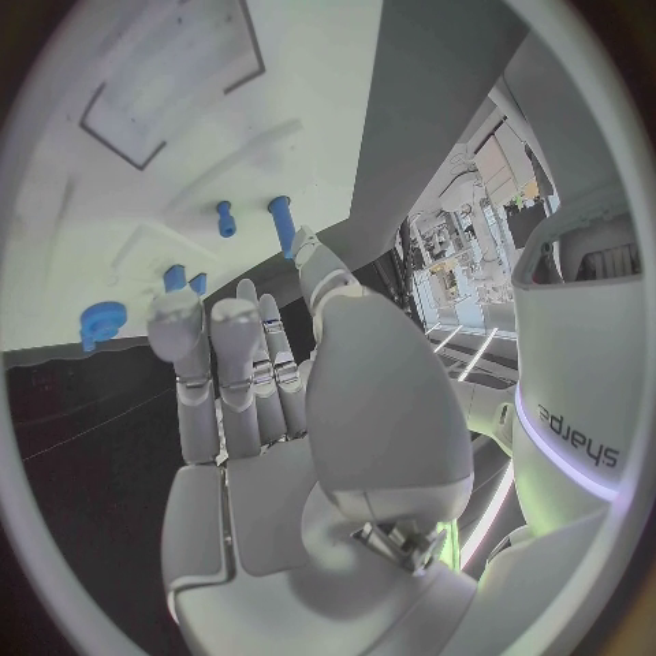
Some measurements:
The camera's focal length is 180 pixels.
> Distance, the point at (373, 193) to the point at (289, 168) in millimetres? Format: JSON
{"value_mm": 140}
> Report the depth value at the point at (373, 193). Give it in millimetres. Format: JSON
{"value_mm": 216}
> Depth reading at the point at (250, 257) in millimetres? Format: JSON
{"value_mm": 225}
